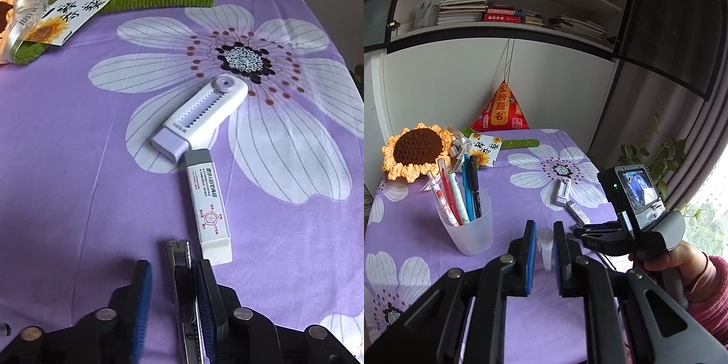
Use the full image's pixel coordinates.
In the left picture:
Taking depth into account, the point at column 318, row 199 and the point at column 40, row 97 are 24 cm apart.
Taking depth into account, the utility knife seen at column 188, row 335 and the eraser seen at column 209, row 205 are 7 cm apart.
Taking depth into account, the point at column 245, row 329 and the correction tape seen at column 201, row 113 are 12 cm apart.
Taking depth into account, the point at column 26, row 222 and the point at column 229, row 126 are 15 cm apart.
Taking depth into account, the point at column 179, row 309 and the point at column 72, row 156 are 12 cm apart.
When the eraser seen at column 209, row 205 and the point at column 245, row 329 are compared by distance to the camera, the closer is the point at column 245, row 329.
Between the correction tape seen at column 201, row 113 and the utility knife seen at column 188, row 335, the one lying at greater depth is the correction tape.
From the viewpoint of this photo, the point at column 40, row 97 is 19 cm away.
